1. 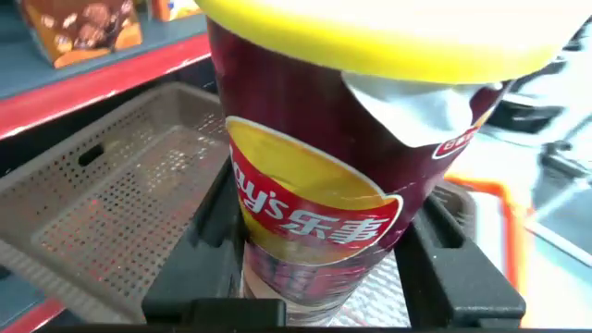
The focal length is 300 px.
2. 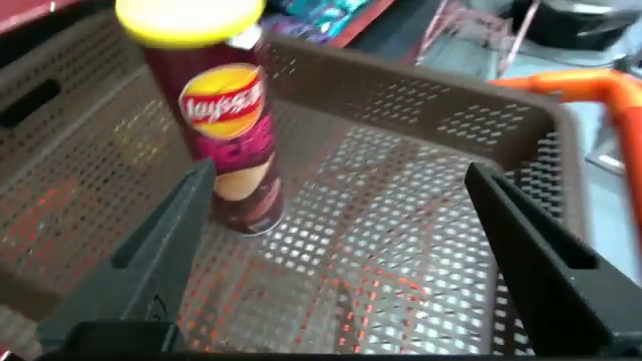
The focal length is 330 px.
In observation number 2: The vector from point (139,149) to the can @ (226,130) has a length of 22.7 centimeters.
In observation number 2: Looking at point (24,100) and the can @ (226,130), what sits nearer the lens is the can @ (226,130).
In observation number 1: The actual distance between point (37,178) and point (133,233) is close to 13.7 centimeters.
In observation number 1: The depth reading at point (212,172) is 51.4 centimeters.
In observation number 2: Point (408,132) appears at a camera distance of 38.7 centimeters.
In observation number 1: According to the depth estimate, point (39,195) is 39.5 centimeters from the camera.
